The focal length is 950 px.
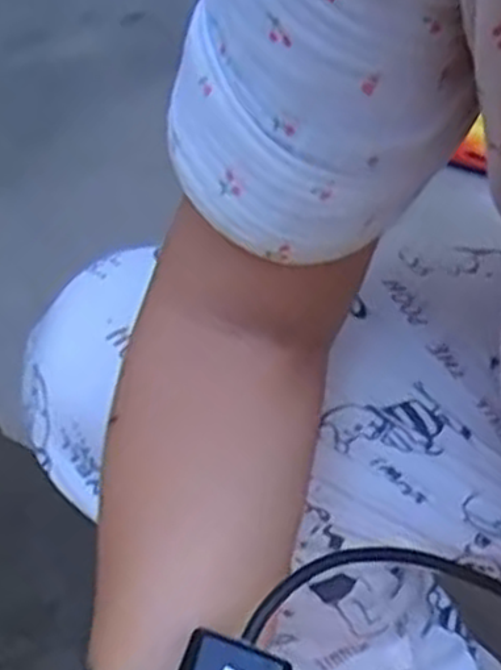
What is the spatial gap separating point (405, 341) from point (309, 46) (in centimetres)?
19.9

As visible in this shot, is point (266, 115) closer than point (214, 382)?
Yes

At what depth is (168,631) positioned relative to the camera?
1.075 ft

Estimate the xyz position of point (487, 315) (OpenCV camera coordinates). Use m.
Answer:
(0.111, -0.009, 0.442)

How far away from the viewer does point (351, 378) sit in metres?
0.418

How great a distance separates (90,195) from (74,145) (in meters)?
0.091

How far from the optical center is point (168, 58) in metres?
1.333

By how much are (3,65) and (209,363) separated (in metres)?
1.149

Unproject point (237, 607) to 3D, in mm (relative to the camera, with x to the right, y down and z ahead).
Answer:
(-4, 96, 339)

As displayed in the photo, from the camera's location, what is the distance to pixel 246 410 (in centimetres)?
34.8

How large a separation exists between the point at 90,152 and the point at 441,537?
0.892 metres

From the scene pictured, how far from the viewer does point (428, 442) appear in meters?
0.420

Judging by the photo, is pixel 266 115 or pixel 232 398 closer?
pixel 266 115

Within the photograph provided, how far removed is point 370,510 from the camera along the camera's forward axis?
1.403 ft

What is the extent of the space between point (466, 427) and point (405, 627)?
15.9 cm

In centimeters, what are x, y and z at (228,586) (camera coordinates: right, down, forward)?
(-0.8, 8.9, 33.9)

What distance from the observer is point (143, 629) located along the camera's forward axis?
0.326 meters

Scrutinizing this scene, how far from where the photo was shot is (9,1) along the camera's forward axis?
1.450m

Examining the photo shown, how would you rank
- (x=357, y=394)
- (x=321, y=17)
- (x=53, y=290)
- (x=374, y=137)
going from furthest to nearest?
(x=53, y=290), (x=357, y=394), (x=374, y=137), (x=321, y=17)

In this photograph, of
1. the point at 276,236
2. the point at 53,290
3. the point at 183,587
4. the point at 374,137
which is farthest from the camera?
the point at 53,290

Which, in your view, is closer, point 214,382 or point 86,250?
point 214,382

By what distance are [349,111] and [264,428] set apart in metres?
0.133

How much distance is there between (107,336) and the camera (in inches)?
16.07
